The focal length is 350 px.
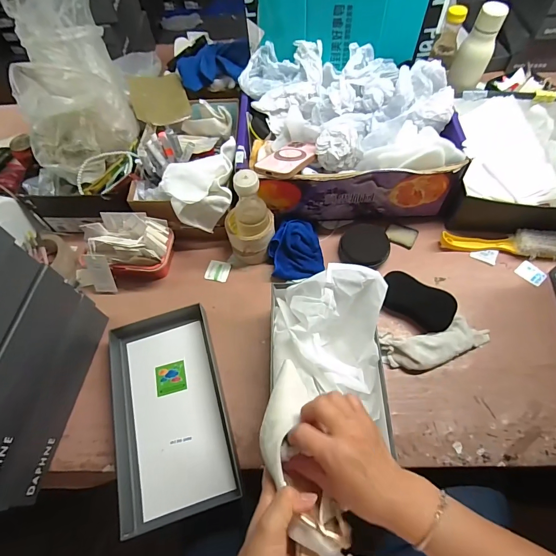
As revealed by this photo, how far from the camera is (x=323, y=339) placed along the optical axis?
0.56 metres

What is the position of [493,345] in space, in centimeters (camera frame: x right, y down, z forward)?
(35.7, 11.2, 57.5)

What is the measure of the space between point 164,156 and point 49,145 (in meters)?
0.20

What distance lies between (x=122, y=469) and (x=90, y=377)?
177 millimetres

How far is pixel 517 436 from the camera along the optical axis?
505 mm

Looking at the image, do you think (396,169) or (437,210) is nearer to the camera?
(396,169)

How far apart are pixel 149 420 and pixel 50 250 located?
1.369 feet

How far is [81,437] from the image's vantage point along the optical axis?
0.55 m

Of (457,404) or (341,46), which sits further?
(341,46)

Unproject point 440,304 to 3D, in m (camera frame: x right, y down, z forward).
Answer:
(0.275, 0.044, 0.587)

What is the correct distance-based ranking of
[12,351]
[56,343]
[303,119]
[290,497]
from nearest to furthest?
[290,497], [12,351], [56,343], [303,119]

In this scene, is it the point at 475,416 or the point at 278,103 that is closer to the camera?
the point at 475,416

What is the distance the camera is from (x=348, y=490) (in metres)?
0.31

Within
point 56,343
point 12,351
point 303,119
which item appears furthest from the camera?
point 303,119

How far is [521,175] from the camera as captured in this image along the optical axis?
706mm

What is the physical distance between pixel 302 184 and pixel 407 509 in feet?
1.58

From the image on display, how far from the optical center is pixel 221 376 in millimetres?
571

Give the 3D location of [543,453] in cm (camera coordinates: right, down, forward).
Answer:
(37.7, 24.9, 49.2)

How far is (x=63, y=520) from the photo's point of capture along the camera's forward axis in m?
1.09

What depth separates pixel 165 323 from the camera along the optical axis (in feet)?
1.98

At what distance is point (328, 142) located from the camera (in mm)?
613

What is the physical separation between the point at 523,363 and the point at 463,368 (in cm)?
9.8

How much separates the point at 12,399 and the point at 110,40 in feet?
2.62
